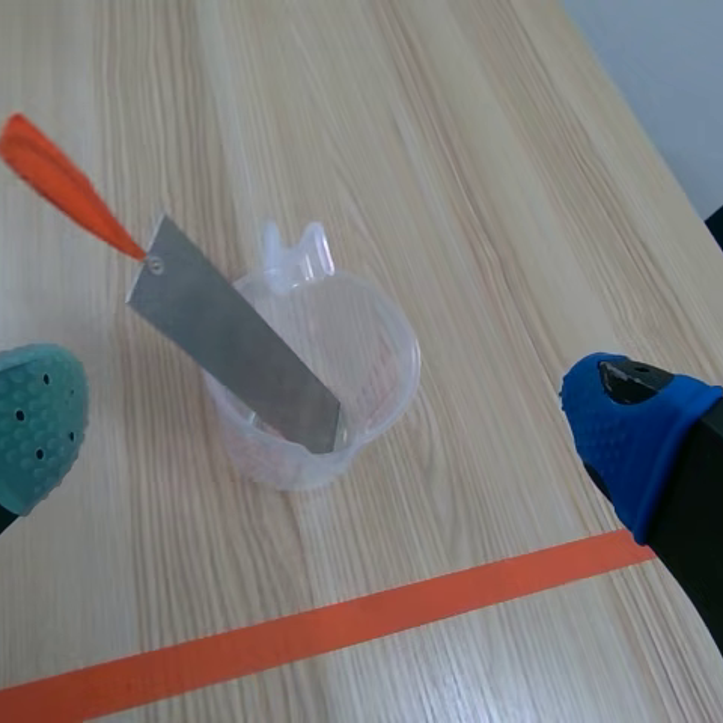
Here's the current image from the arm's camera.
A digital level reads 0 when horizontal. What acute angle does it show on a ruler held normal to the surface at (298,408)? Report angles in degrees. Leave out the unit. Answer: 35
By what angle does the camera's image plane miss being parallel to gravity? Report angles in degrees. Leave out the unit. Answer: 59
